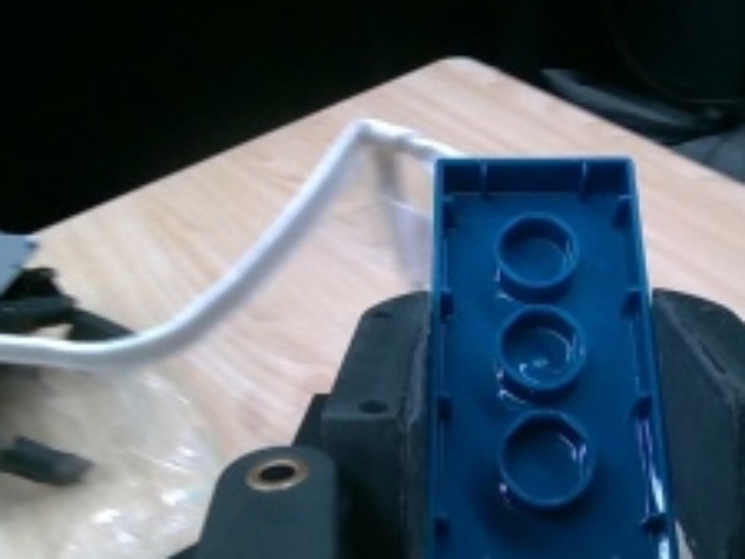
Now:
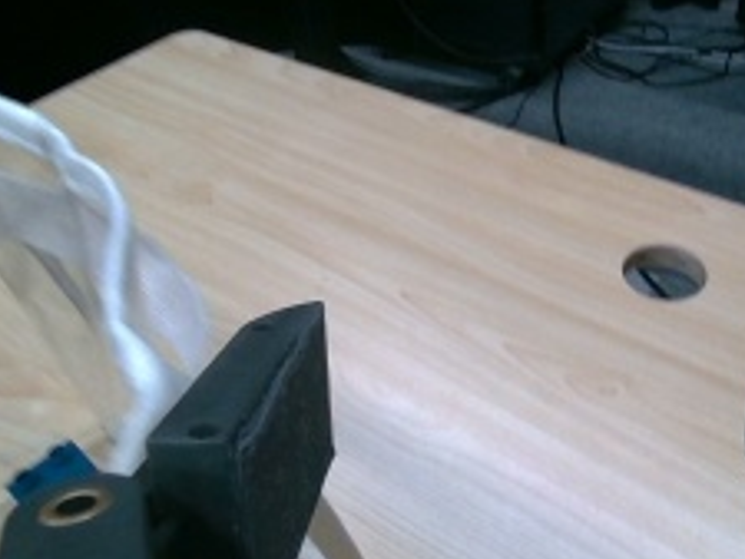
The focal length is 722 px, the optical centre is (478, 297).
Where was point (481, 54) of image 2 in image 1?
[682, 92]
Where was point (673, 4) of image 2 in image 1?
out of view
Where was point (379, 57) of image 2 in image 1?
[576, 82]
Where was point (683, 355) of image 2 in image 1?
out of view
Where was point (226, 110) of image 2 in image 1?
[498, 142]
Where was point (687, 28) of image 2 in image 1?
out of view
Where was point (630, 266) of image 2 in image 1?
out of view
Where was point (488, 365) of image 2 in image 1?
out of view
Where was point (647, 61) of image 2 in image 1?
out of view
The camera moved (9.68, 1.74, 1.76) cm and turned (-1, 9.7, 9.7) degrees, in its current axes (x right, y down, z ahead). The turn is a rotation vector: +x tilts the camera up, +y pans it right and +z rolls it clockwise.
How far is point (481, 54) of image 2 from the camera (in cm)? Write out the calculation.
In image 1: (682, 92)
Lens distortion: small
Corrected for the turn = (682, 92) rotated by (1, -9.7, -9.7) degrees = (519, 64)
Disparity in x = 519 - 481 = 38 px
Pixels from centre = 519 - 478 = 41 px
Depth = (focal length × move right - pixels from centre × move ahead) / disparity = (722 × 9.68 - 41 × 1.76) / 38 = (6988.96 - 72.16) / 38 = 6916.8 / 38 = 182.0 cm
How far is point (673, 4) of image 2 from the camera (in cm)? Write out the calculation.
In image 1: out of view, so can't triangulate
Depth by eye ≈ 218.3 cm
